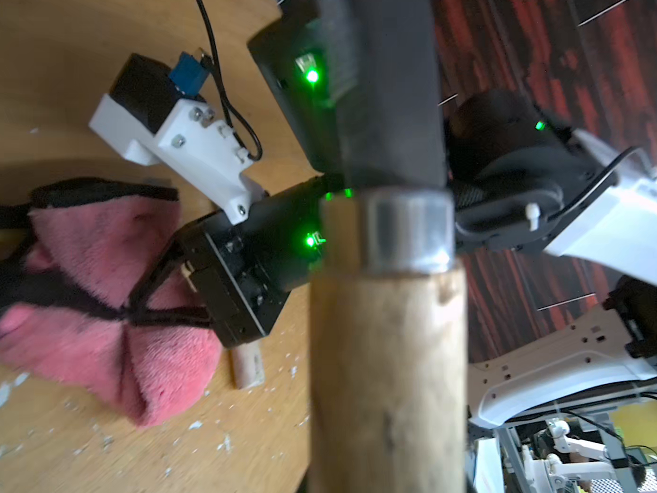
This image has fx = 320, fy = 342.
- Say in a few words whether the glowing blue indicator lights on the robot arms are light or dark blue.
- Neither; they're green.
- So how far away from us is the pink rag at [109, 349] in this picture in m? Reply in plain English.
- It's roughly 0.211 m from the lens.
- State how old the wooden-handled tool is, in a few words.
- Can't tell from the photo.
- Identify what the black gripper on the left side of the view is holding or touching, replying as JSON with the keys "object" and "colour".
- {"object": "cloth", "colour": "pink"}
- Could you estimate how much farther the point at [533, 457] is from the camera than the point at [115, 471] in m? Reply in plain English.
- Approximately 0.816 m.
